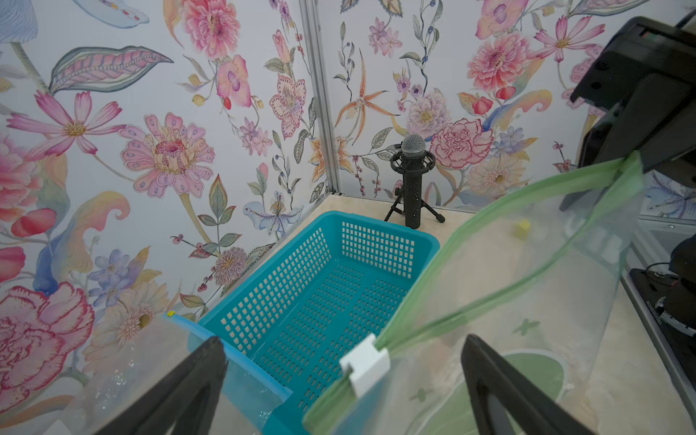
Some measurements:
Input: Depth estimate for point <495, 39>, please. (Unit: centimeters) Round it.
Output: Estimated at 55 cm.
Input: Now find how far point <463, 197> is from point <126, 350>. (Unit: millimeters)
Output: The distance is about 815 mm.
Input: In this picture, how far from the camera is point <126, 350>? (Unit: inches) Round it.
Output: Maybe 14 in.
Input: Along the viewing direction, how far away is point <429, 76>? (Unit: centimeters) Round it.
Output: Roughly 64 cm from the viewpoint.
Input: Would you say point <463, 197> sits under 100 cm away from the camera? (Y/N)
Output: Y
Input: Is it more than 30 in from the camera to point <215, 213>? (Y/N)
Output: N
